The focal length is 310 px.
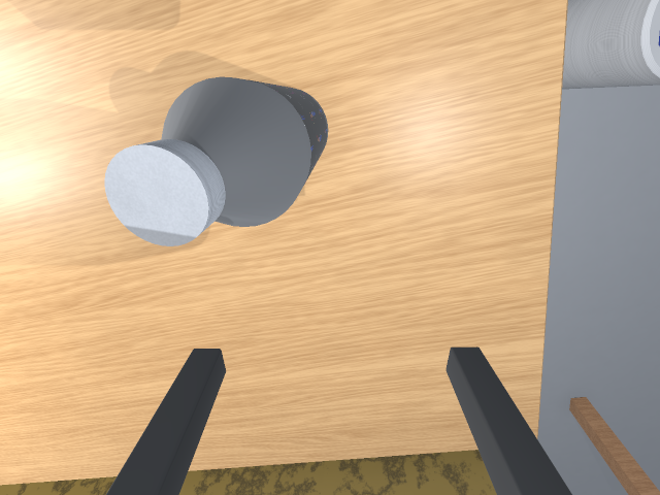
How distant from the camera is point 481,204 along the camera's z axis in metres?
0.296

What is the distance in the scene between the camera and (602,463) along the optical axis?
5.094 ft

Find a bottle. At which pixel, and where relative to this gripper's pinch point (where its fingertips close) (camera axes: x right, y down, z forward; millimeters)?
(242, 150), offset (-34, -73, 10)

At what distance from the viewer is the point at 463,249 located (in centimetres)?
31.7

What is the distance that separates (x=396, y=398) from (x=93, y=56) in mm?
495

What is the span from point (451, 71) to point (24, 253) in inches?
19.13

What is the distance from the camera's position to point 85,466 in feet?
1.789

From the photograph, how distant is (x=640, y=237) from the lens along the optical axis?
1036 millimetres

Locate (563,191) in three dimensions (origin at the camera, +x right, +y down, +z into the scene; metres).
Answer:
(0.746, -0.180, 0.987)

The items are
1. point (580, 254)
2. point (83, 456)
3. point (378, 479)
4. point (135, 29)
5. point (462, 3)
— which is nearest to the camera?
point (462, 3)

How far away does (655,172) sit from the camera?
94.5cm

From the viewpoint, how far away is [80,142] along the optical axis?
296mm

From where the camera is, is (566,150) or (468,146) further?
(566,150)

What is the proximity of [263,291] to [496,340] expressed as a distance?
0.281 metres

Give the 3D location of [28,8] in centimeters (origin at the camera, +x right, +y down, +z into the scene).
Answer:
(-24.5, -19.4, 25.1)

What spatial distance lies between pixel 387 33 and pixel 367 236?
0.174 metres

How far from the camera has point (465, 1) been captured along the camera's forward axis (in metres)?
0.231

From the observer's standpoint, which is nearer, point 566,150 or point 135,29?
point 135,29
